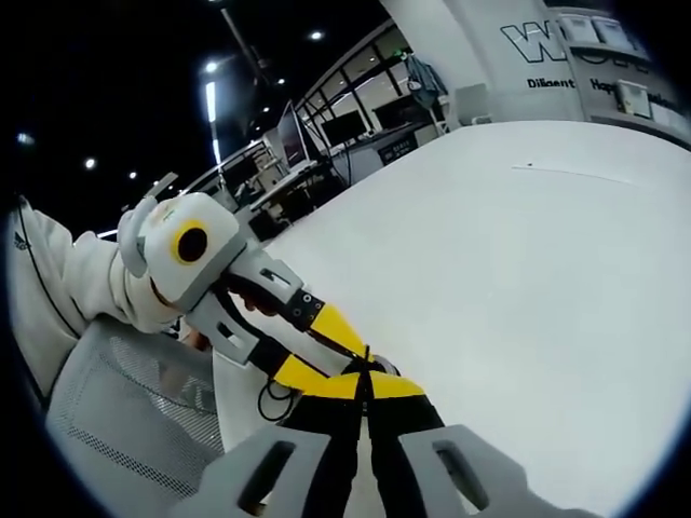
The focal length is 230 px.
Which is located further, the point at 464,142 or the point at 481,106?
the point at 481,106

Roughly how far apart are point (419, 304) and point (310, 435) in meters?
0.157

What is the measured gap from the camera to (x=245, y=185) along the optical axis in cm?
339.3

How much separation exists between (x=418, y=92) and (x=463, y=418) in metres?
2.559

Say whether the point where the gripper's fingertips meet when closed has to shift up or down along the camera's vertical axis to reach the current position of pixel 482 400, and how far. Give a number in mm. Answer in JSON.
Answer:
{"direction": "down", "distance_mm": 19}

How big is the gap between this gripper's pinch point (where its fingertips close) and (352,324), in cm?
8.6

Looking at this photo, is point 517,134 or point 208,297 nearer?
point 208,297

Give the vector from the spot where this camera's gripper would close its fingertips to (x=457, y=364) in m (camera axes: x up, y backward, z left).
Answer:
(-0.004, -0.007, -0.063)

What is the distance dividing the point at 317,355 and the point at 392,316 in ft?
0.252

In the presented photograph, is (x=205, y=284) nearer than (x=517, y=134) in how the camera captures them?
Yes

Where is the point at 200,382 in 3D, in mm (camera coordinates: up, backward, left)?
(-160, -230, 213)

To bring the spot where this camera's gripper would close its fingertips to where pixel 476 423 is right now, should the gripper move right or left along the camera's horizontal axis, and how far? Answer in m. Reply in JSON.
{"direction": "right", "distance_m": 0.065}

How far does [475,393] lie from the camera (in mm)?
110

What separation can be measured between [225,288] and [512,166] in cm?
47.1

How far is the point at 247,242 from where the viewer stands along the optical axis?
17.3 cm

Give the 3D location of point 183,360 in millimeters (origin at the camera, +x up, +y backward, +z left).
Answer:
(-136, -236, 246)

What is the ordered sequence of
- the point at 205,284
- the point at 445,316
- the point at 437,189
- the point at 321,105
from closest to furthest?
1. the point at 205,284
2. the point at 445,316
3. the point at 437,189
4. the point at 321,105

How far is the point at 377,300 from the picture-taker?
22.2cm

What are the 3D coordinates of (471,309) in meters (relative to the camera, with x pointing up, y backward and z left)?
(-0.034, -0.161, -0.090)

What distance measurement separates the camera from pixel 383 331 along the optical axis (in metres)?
0.187

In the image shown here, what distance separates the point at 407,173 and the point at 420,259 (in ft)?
1.240

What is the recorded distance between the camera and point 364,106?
352.1 cm

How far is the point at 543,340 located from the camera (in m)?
0.108

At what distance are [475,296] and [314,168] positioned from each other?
0.709m

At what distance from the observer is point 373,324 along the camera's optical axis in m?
0.200

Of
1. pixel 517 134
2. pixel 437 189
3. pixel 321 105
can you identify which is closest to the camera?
pixel 437 189

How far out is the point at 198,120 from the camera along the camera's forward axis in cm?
264.9
